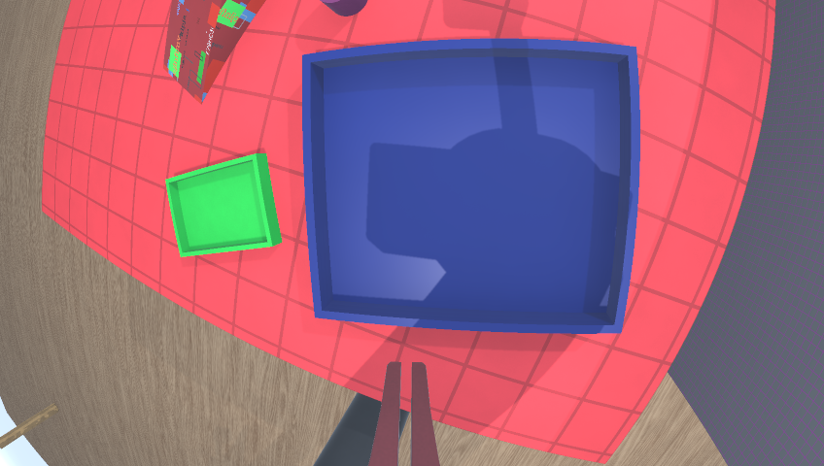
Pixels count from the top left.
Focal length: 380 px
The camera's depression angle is 73°.
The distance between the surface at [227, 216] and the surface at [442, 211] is 6.1 in.
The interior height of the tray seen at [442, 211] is 0.7 in.
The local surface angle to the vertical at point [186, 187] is 90°.
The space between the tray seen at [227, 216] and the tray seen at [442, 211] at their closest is 1.3 in.
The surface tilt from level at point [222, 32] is 90°.
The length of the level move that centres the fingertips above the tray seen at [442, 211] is 1.6 in.
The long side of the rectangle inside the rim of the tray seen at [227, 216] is 3.4 in.
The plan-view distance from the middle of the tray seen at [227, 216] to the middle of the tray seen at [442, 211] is 6.9 in.
